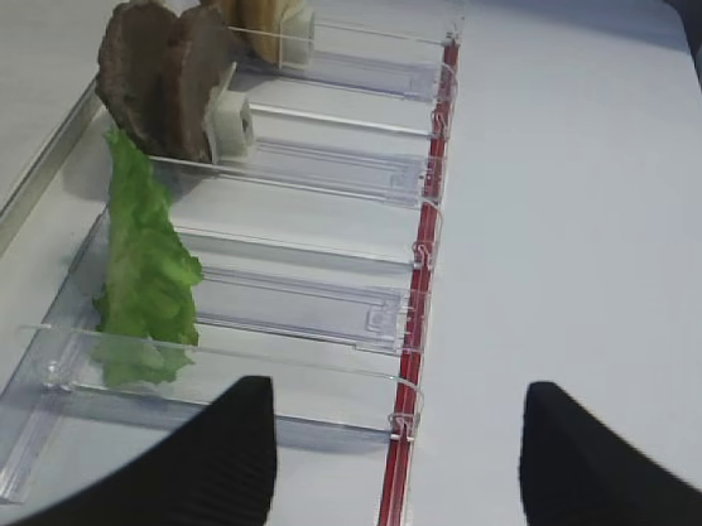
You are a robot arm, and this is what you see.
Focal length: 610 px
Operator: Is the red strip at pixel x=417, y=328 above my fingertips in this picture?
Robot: yes
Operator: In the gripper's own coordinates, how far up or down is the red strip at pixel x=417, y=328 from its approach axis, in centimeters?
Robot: 7.5 cm down
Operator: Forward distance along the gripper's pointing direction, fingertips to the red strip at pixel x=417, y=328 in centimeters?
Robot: 19.3 cm
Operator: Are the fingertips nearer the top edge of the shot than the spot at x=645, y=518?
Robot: yes
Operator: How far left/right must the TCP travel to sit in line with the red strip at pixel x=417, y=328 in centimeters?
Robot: 0.7 cm right
